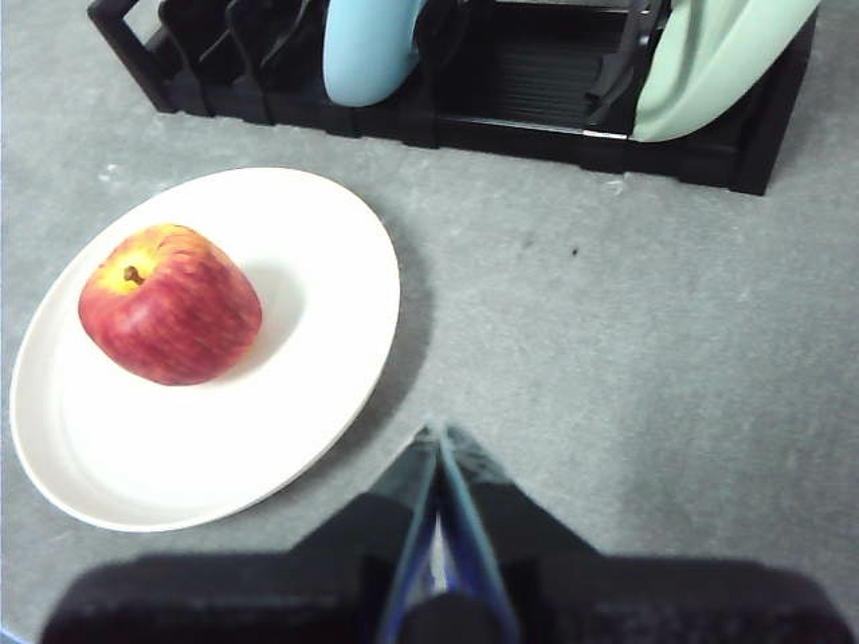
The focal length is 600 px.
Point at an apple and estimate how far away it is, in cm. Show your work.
Location: (168, 305)
Opposite edges: (113, 251), (228, 367)
Size in pixels = √((228 - 113)² + (367 - 251)²) = 163 px
Real size ≈ 7.4 cm
Distance = focal length × real size / size in pixels = 600 × 7.4 / 163 = 27.2 cm
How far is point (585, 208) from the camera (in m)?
0.322
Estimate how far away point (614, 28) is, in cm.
37.0
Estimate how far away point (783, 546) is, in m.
0.224
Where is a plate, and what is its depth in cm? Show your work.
Location: (136, 455)
Opposite edges: (40, 491), (369, 208)
Size in pixels = √((369 - 40)² + (491 - 208)²) = 434 px
Real size ≈ 19.9 cm
Distance = focal length × real size / size in pixels = 600 × 19.9 / 434 = 27.5 cm
